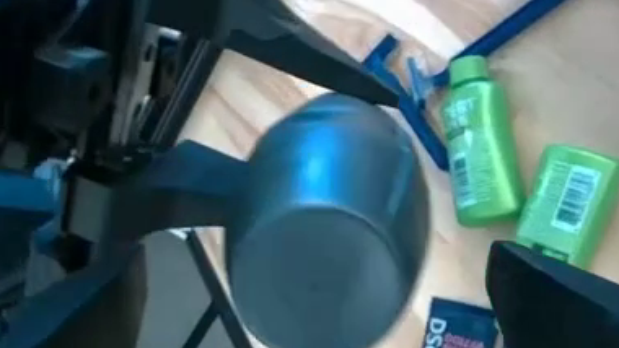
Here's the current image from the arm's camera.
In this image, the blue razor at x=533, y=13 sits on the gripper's right.
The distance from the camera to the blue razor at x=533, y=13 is 0.305 m.
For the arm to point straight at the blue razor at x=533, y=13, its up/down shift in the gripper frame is 0.042 m up.
